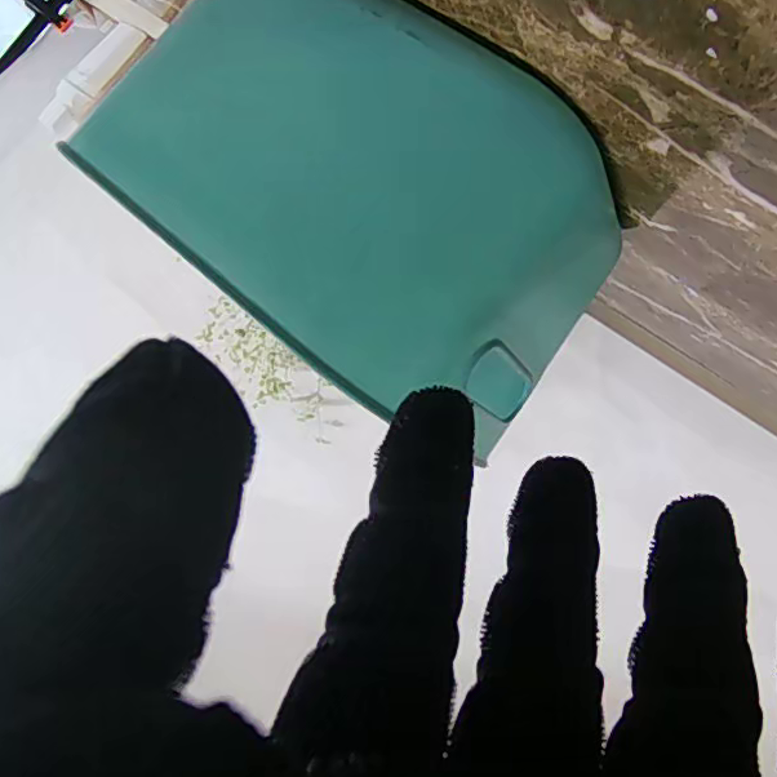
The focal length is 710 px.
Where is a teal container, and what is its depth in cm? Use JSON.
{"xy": [359, 168], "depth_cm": 28.2}
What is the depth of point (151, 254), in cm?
79.1
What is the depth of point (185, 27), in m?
0.328
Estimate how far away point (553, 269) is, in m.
0.317
